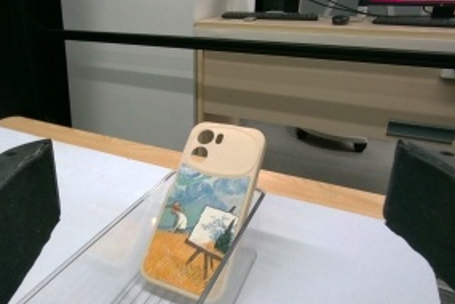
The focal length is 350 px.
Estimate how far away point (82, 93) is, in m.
1.949
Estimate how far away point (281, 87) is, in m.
1.464
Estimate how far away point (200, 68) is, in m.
1.603
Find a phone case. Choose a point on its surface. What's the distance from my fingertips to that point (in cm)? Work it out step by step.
Where the fingertips would meet: at (216, 149), depth ≈ 11.2 cm
Phone case: at (208, 202), depth ≈ 32.3 cm
Ahead = object depth − fingertip depth = 32.3 − 11.2 = 21.1 cm
Right of the fingertips ≈ 0.9 cm
Down from the fingertips ≈ 6.2 cm
Total distance = √(ahead² + right² + down²) = √(21.1² + 0.9² + 6.2²) = 22.0 cm
